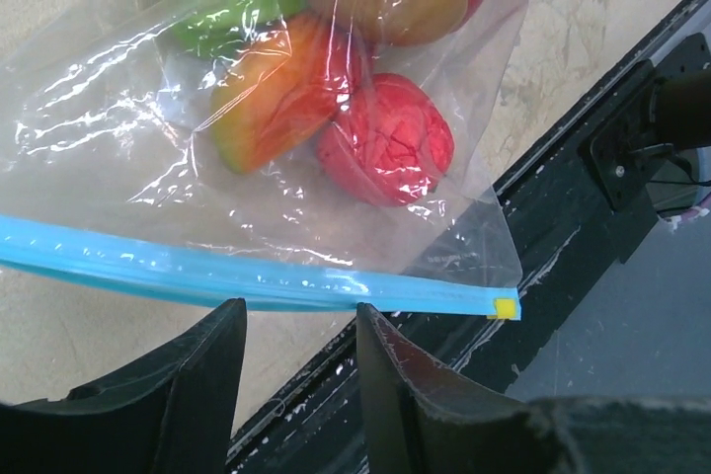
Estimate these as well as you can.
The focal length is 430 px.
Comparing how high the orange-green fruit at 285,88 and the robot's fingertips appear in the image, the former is higher.
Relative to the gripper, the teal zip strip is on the left.
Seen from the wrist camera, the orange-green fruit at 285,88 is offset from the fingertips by 0.9 centimeters to the left.
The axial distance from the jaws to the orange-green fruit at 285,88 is 9.7 centimeters.
